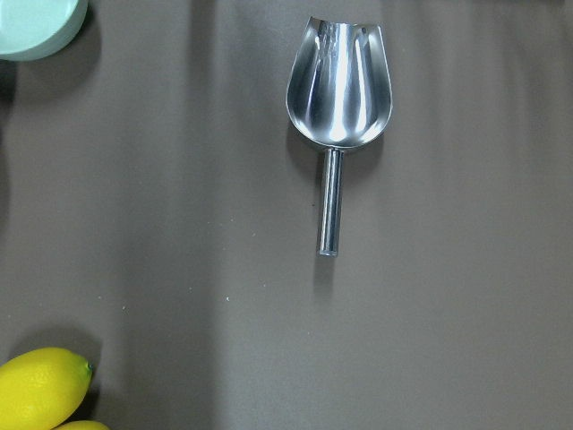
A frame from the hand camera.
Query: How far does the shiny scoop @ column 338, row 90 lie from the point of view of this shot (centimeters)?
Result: Roughly 38.9 cm.
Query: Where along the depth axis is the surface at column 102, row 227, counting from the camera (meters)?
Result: Maybe 0.395 m.
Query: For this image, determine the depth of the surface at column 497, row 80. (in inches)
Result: The surface at column 497, row 80 sits about 16.5 in away.
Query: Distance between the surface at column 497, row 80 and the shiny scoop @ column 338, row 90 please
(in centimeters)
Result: My estimate is 16.8 cm.
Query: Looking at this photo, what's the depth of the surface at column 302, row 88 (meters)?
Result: It's 0.386 m away.
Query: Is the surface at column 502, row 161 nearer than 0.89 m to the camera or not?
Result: yes
